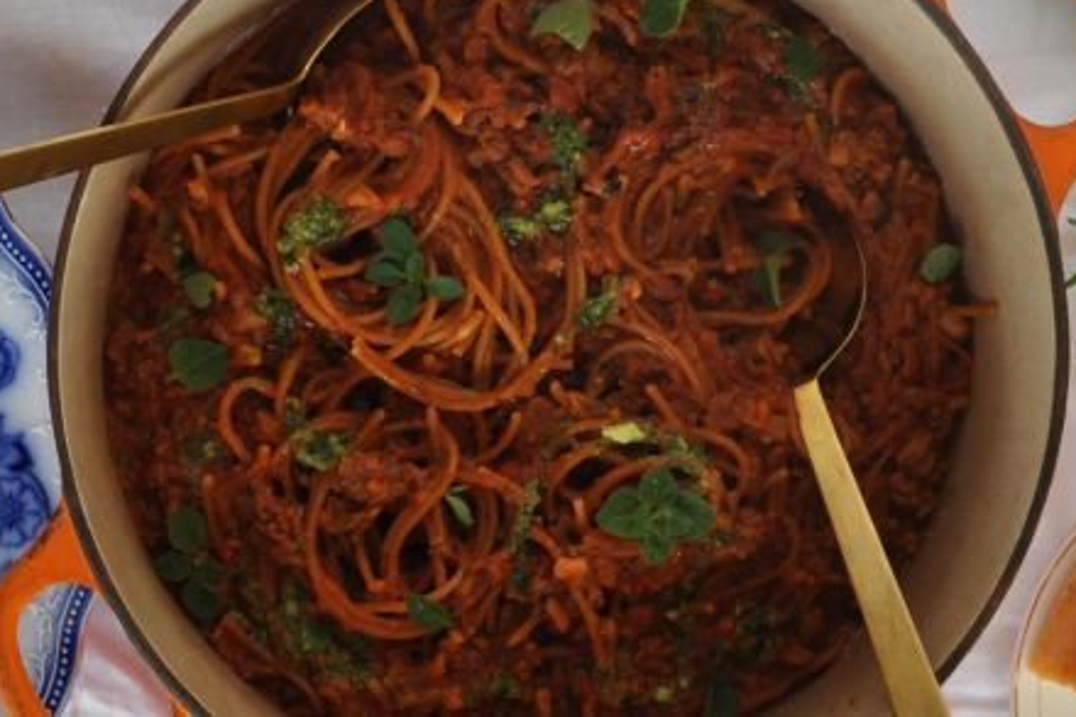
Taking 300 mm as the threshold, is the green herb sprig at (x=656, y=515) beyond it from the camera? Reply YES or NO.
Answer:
YES
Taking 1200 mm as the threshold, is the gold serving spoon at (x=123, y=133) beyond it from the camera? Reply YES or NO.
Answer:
NO
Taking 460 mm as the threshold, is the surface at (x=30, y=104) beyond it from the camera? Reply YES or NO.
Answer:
YES
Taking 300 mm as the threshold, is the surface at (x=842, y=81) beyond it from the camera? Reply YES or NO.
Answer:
YES
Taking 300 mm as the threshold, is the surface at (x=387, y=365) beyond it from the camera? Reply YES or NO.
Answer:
YES
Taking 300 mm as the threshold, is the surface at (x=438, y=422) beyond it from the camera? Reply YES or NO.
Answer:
YES
